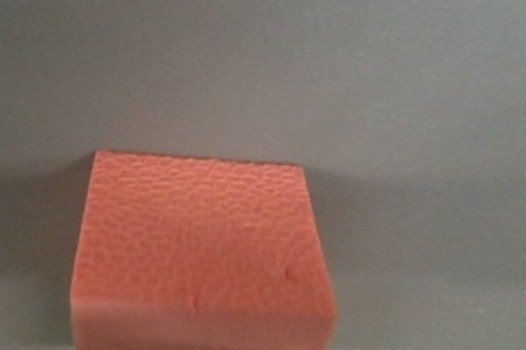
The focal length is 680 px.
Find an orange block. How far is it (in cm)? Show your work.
Position in the image: (201, 289)
Endpoints: (73, 311), (333, 325)
Size in pixels = √((333 − 73)² + (325 − 311)²) = 260 px
True size ≈ 5.5 cm
Distance = focal length × true size / size in pixels = 680 × 5.5 / 260 = 14.4 cm
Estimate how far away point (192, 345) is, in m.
0.148
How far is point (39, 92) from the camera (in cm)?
17.7
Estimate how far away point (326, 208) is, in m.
0.197
